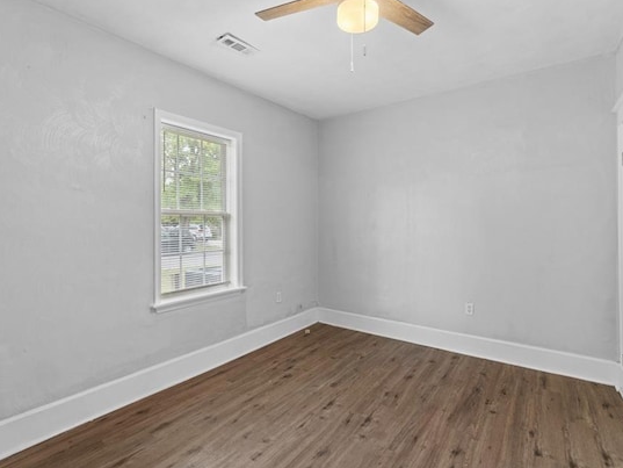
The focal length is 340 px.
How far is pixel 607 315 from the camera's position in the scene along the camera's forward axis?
286cm

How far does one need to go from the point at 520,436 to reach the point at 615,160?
233 cm

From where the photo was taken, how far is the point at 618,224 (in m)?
2.75

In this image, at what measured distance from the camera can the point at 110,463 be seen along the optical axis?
1998 mm

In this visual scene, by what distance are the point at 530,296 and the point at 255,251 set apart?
2796 mm

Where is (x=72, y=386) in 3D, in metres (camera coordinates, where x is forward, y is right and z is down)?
(2.40, -1.64, 1.04)

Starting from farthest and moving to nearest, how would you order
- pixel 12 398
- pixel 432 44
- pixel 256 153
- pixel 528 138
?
pixel 256 153 > pixel 528 138 > pixel 432 44 > pixel 12 398

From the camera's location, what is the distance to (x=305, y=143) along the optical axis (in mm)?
4544

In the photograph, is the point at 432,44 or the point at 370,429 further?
the point at 432,44

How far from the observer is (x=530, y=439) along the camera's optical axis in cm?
213

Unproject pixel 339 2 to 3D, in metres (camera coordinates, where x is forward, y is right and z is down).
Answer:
(1.84, 0.15, -1.24)

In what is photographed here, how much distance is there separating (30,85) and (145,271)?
57.0 inches

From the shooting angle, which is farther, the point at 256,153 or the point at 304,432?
the point at 256,153

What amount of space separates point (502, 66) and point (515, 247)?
1679mm

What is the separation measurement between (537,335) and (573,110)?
2047 millimetres

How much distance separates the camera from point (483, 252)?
11.3 ft

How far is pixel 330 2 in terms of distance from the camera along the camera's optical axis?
188 cm

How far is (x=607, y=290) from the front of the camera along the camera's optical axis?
2.86m

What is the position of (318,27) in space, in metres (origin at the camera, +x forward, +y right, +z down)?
(2.49, 0.05, -1.50)

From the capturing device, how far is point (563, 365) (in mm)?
3027

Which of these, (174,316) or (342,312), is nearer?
(174,316)

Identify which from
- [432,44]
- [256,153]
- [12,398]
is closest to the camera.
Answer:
[12,398]

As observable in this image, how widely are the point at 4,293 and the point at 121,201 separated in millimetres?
914
